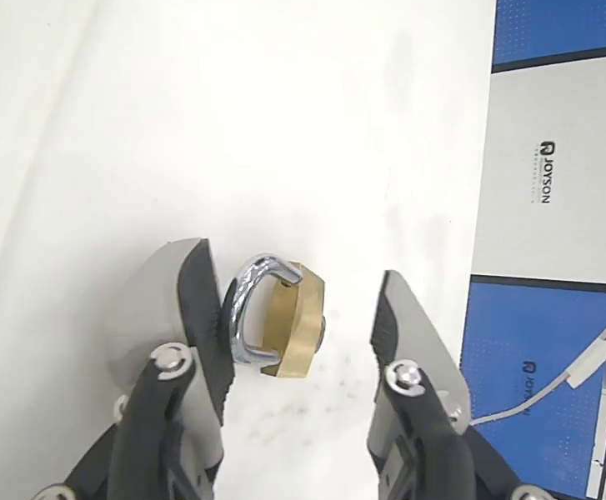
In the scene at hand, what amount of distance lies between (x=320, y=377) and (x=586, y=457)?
10.694 ft

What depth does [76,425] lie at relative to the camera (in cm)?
10.1

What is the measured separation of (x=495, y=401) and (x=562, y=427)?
45.1cm

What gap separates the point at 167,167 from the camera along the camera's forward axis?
121mm

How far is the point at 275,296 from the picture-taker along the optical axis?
0.147 metres

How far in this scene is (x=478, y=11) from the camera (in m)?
0.436

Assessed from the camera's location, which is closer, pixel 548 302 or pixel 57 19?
pixel 57 19

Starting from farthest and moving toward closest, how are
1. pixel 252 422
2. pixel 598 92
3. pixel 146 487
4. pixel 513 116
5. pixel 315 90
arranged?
1. pixel 513 116
2. pixel 598 92
3. pixel 315 90
4. pixel 252 422
5. pixel 146 487

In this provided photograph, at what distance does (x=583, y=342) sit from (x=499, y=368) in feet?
1.885

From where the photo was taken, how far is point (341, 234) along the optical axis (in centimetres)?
21.7

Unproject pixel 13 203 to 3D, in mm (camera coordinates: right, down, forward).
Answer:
(-64, -10, 87)

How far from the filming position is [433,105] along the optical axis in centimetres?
33.8

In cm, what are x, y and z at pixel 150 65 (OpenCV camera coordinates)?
(-4.3, -5.1, 11.4)

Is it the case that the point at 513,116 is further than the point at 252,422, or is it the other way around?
the point at 513,116

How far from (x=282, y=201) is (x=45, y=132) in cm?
9.4

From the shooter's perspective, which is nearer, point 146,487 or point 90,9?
point 146,487

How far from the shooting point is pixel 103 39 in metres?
0.102

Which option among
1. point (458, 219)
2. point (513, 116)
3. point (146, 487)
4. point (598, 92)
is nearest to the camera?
point (146, 487)

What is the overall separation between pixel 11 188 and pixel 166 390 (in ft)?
0.185

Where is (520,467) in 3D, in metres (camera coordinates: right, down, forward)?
(1.626, 1.619, 2.789)

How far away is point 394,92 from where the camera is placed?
0.263 m

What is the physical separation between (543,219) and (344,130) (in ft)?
9.061

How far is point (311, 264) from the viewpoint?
19.4 centimetres
